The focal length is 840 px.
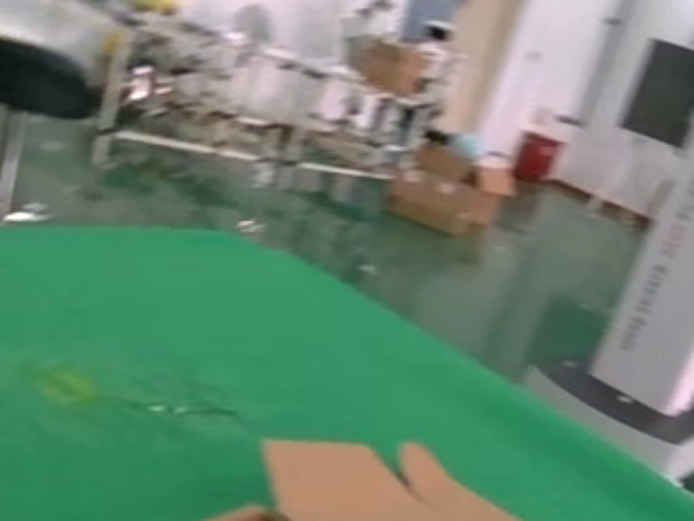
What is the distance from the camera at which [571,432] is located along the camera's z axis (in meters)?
0.744

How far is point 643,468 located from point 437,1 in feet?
19.523

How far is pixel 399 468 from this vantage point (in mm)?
600

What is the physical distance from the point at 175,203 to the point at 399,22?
2.687m

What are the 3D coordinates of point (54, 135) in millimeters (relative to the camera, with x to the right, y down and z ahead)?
(-1562, -668, 4757)

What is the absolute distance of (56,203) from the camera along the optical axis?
3.723m

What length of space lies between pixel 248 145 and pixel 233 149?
0.781 feet

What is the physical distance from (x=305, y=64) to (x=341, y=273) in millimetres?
1548

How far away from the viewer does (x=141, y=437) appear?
1.793 feet

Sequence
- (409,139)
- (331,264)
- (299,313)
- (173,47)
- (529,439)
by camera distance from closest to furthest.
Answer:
1. (529,439)
2. (299,313)
3. (331,264)
4. (173,47)
5. (409,139)

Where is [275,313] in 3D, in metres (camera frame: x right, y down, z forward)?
(-0.068, 0.053, 0.824)

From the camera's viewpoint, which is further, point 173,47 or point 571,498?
point 173,47

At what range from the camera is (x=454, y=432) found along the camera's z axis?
2.248 ft

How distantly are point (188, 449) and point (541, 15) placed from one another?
6911 mm

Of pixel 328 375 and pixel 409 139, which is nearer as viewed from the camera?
pixel 328 375

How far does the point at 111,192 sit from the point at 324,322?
340.3cm

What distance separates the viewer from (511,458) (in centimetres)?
67.2

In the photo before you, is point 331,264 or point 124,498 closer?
point 124,498

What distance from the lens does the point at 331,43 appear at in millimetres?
5861

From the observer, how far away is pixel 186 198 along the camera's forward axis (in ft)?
14.195

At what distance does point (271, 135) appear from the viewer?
17.472 feet

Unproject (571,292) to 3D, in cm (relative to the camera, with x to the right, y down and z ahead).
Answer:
(129.3, 18.3, 470.7)

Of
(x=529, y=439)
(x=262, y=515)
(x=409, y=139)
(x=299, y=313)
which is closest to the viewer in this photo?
(x=262, y=515)
